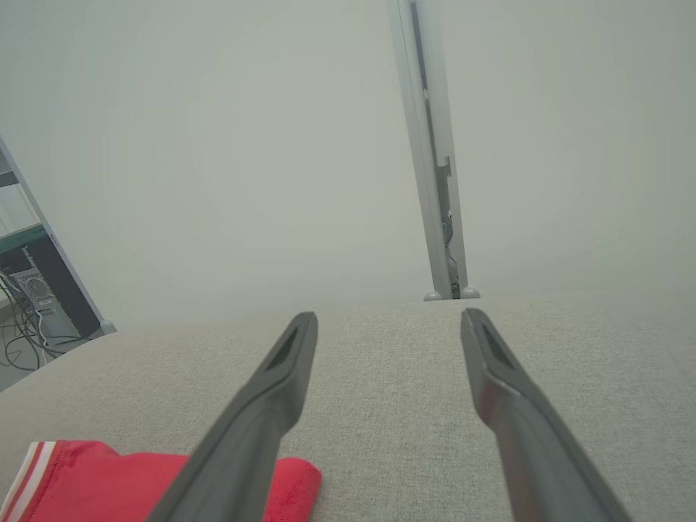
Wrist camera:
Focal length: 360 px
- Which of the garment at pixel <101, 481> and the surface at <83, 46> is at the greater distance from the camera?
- The surface at <83, 46>
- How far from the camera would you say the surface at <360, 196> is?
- About 0.714 m
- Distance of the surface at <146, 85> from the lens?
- About 0.774 m
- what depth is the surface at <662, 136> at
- About 0.514 m
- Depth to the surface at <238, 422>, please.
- About 0.071 m
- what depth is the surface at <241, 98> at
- About 0.722 m
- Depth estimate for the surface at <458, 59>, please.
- About 0.582 m
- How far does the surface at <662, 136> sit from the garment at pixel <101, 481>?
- About 0.786 m
